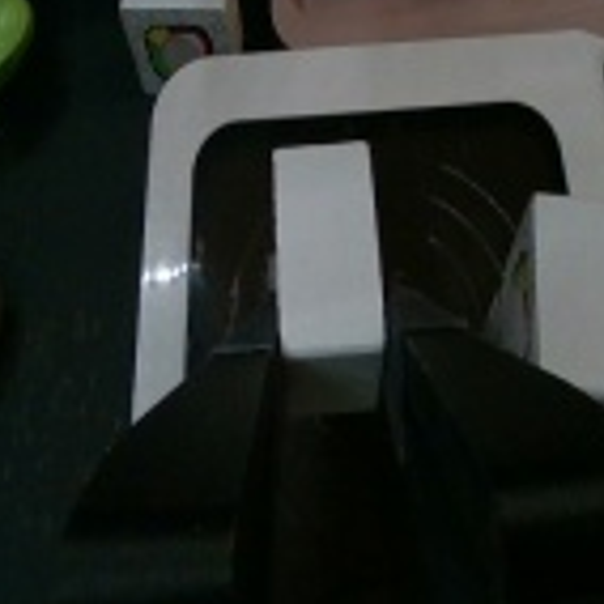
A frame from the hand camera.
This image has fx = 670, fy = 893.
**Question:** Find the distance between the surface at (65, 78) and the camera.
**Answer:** 24.8 cm

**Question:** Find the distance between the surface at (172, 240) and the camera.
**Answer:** 19.1 cm

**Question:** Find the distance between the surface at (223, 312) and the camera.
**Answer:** 18.5 cm

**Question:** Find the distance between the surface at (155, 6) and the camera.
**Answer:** 20.9 cm

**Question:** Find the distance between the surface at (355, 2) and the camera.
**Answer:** 24.5 cm

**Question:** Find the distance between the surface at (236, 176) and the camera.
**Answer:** 19.6 cm

